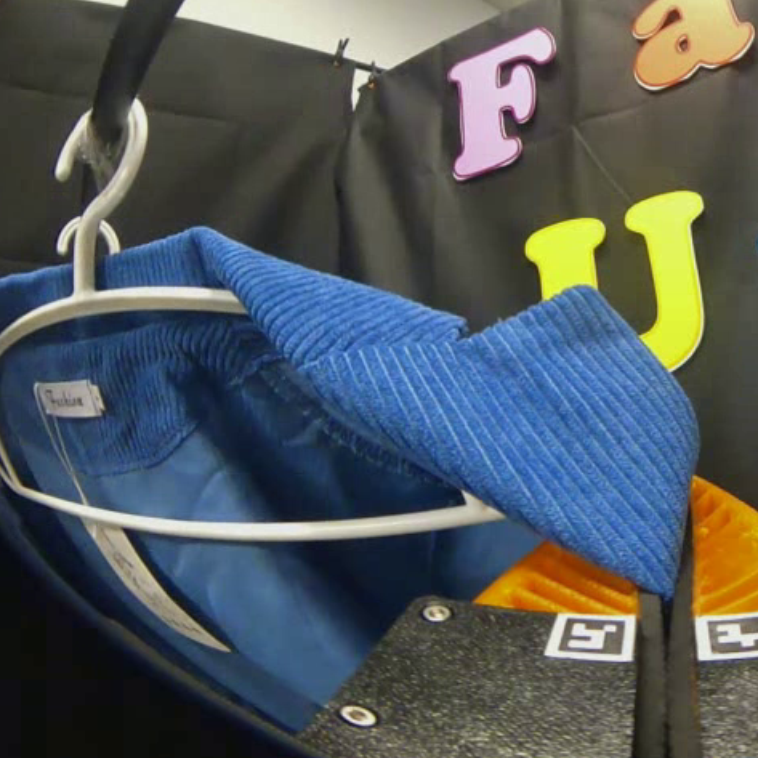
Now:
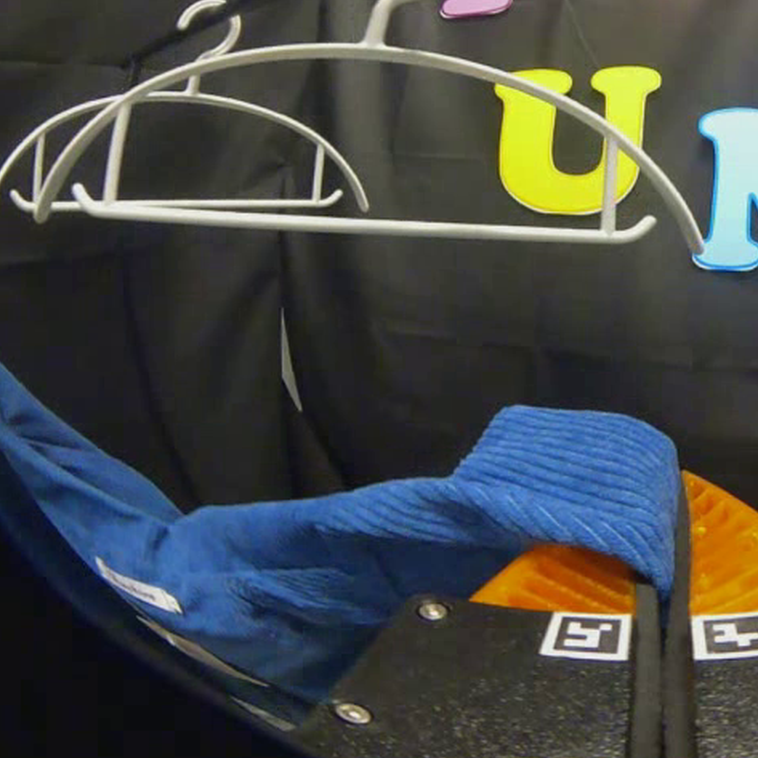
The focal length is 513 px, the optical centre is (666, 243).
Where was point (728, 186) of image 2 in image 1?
out of view
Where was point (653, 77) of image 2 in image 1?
[692, 200]
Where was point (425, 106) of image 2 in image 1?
[460, 291]
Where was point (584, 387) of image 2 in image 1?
hidden
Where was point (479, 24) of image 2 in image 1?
[496, 181]
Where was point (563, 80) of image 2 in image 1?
[595, 229]
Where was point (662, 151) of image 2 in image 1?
[725, 289]
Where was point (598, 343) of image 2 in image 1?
hidden
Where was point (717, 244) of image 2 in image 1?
out of view
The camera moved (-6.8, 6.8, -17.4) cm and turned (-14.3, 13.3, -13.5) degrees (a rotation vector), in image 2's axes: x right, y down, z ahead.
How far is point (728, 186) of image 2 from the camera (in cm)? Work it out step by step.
Same point in image 1: out of view, so can't triangulate
Depth: about 87.3 cm
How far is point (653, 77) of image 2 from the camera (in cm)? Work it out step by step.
Same point in image 1: (692, 200)
Lens distortion: too large to triangulate
Depth: about 91.4 cm
